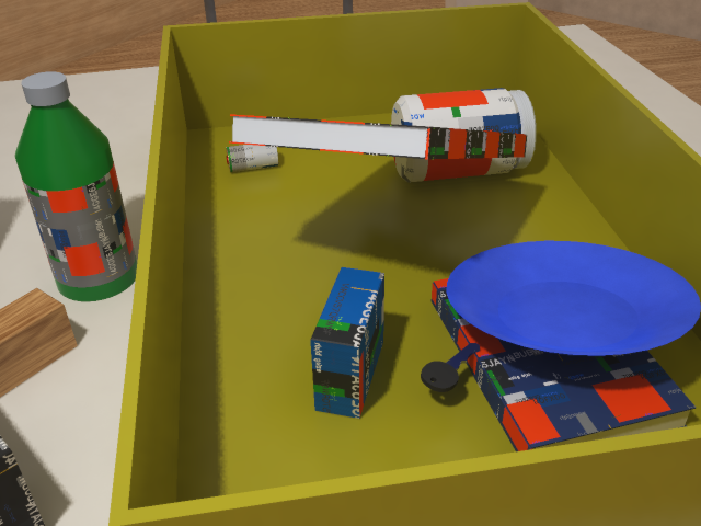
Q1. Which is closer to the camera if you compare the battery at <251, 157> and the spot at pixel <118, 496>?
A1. It's the spot at pixel <118, 496>.

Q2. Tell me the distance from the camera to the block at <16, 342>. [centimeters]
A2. 52 cm from the camera.

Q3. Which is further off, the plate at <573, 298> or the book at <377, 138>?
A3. The plate is more distant.

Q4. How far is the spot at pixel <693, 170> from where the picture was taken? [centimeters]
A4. Close to 54 cm.

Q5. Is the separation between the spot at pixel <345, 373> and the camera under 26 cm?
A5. no

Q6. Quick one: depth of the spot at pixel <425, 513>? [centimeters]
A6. 33 cm from the camera.

